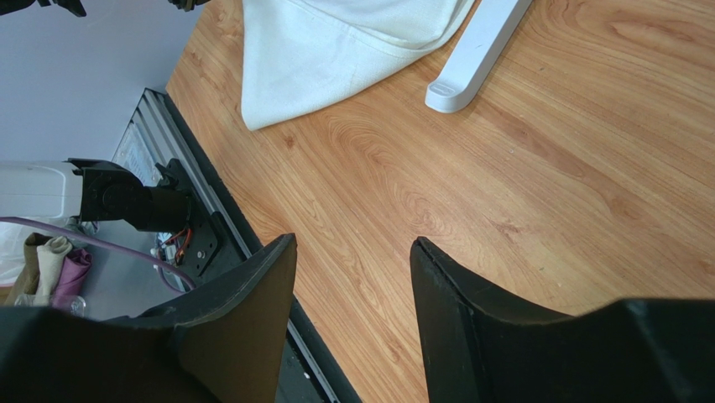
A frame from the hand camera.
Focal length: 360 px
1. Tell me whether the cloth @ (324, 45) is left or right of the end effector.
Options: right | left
left
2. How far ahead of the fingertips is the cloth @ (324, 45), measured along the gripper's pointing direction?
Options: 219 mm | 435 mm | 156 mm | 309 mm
309 mm
